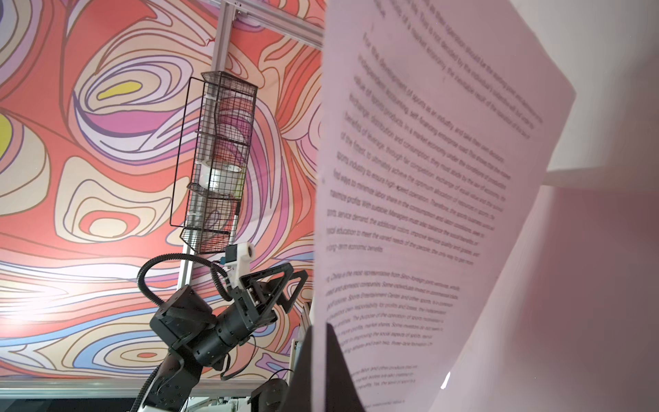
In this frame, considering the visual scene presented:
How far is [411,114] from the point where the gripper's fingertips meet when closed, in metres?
0.099

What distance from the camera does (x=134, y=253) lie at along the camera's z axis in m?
0.621

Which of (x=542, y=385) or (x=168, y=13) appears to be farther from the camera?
(x=168, y=13)

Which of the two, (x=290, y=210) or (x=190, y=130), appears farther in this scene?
(x=290, y=210)

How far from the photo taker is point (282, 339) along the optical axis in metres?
0.772

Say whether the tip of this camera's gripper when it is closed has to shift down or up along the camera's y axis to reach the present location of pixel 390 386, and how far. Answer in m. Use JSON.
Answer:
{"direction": "down", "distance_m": 0.054}

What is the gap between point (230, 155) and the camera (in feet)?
2.021

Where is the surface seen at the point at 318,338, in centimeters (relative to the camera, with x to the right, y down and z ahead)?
(0.0, 4.4, 8.1)

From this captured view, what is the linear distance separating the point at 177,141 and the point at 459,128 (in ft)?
2.162

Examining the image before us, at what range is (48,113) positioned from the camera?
52.3cm

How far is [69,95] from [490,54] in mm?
789

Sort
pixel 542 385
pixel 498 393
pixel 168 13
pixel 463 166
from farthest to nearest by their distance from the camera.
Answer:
pixel 168 13, pixel 498 393, pixel 542 385, pixel 463 166

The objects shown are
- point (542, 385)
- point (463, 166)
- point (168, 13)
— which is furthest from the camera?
point (168, 13)

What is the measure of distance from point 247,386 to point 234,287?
1.994ft

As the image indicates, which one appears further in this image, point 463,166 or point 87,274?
point 87,274

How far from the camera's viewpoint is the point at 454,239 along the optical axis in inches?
5.42

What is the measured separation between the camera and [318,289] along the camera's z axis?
9.9 cm

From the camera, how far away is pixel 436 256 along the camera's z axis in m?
0.134

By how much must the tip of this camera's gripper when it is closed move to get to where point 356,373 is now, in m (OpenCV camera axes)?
(0.022, 0.034, 0.030)

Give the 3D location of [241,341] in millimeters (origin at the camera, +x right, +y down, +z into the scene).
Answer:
(-124, 208, 379)

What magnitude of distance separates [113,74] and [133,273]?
46.9cm

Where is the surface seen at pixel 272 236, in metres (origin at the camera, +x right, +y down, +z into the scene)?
(-0.139, 0.089, 0.709)

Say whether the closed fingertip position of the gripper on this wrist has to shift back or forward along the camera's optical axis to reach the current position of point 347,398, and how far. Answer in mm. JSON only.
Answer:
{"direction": "back", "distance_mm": 35}

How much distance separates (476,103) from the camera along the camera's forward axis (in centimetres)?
11.9

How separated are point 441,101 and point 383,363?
0.136m

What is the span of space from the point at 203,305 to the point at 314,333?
0.363 m

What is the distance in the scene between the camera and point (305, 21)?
1.968 feet
